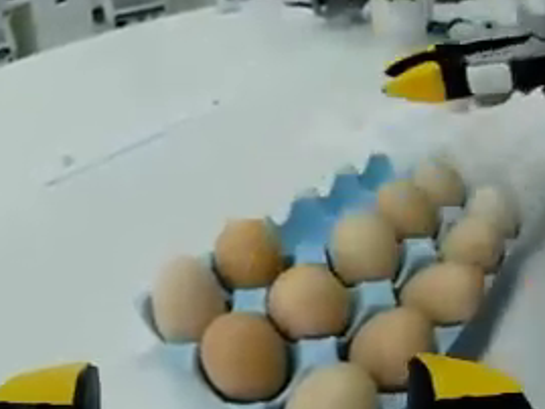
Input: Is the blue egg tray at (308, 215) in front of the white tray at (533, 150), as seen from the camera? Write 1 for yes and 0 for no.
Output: 1
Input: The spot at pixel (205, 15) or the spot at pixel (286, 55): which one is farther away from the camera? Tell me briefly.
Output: My answer is the spot at pixel (205, 15).
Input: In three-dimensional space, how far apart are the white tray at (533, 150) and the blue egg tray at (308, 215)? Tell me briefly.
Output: About 30.2 centimeters.
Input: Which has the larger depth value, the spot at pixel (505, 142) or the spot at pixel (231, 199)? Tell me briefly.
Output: The more distant is the spot at pixel (505, 142).
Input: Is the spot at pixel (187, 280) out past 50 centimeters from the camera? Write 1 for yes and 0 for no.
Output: 0
